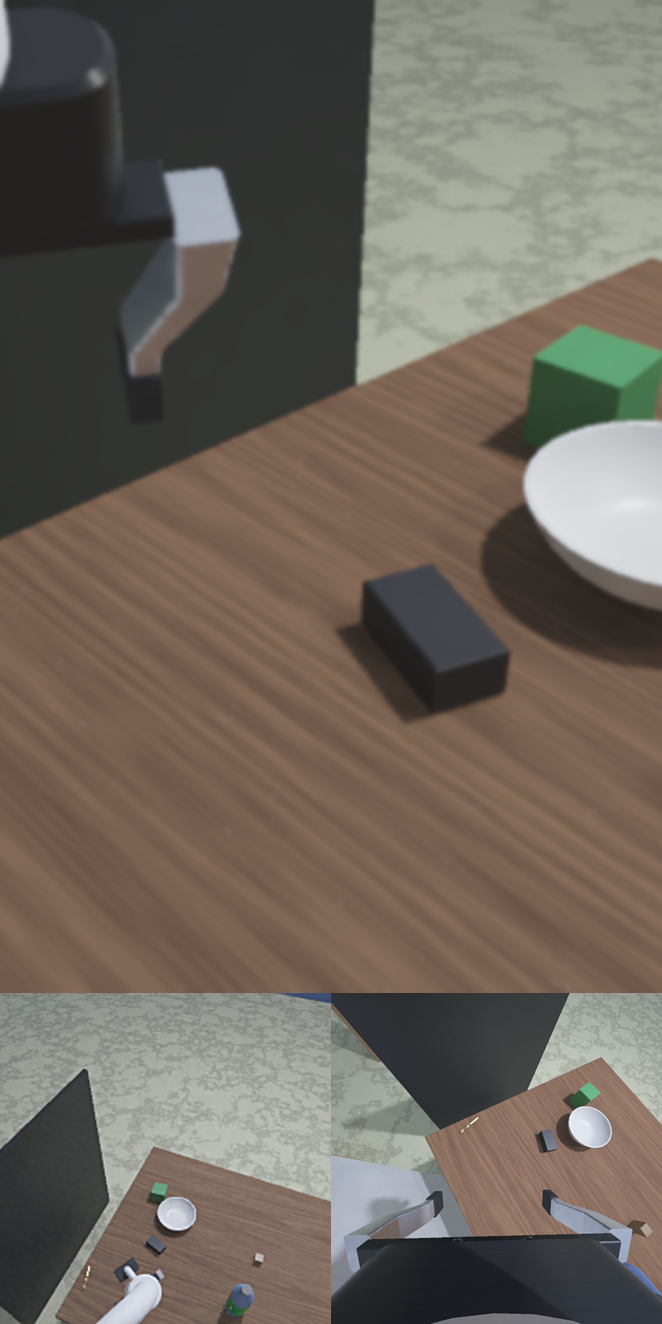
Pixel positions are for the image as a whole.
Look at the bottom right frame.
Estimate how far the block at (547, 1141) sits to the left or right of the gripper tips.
Right by 17.2 cm.
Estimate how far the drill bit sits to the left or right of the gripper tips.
Left by 7.5 cm.
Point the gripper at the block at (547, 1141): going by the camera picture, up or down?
Up.
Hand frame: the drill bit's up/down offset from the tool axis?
Up by 11.5 cm.
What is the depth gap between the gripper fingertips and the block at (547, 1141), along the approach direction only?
About 24.7 cm.
